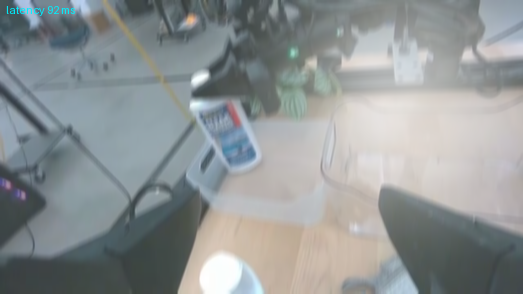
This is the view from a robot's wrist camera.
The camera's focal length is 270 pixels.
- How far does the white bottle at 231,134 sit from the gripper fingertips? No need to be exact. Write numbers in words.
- thirty centimetres
